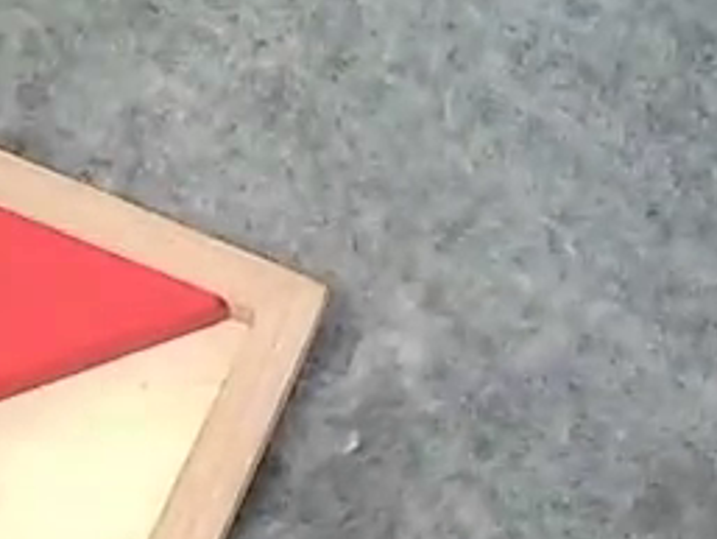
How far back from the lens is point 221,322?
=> About 21.6 centimetres.
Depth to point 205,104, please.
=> About 23.3 centimetres.
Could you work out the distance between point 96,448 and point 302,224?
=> About 5.2 centimetres.
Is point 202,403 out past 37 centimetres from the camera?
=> No.
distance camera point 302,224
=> About 22.6 centimetres.
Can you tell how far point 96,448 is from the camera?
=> About 20.9 centimetres.
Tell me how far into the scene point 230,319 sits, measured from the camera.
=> About 21.7 centimetres.
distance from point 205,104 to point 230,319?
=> About 4.1 centimetres.
